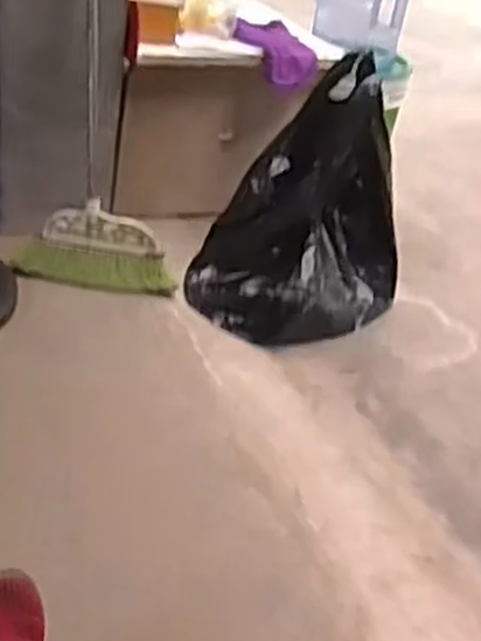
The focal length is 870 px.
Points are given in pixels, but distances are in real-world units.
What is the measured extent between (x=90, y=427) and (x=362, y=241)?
837 millimetres

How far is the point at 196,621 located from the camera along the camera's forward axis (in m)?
1.20

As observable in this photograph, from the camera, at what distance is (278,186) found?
194.6cm

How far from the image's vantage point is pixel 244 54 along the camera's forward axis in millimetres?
2160

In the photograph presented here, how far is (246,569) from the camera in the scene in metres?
1.31

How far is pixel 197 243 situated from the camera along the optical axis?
7.132 feet

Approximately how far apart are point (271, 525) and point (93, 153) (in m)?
0.92

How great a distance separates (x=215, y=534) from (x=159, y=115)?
1.19 metres

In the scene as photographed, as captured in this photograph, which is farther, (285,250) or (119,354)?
(285,250)

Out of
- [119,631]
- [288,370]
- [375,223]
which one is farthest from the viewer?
[375,223]

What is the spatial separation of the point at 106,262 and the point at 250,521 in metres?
0.75

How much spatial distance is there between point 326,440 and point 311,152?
623 millimetres

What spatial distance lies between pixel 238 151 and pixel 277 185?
0.39 metres

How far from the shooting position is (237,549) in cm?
134.8

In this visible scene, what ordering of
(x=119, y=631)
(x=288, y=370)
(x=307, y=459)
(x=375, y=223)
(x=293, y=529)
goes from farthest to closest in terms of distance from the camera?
(x=375, y=223) → (x=288, y=370) → (x=307, y=459) → (x=293, y=529) → (x=119, y=631)

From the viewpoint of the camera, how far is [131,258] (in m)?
1.94

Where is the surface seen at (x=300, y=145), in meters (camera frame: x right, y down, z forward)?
(0.128, -0.380, 1.925)

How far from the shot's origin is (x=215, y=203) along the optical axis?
7.720 feet

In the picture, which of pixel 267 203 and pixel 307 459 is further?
pixel 267 203

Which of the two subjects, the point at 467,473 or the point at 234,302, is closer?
the point at 467,473

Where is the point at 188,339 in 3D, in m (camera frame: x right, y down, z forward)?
(-0.109, 0.039, 1.804)

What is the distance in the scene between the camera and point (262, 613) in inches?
48.53

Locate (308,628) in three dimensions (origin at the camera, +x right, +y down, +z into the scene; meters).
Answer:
(0.095, 0.432, 1.220)
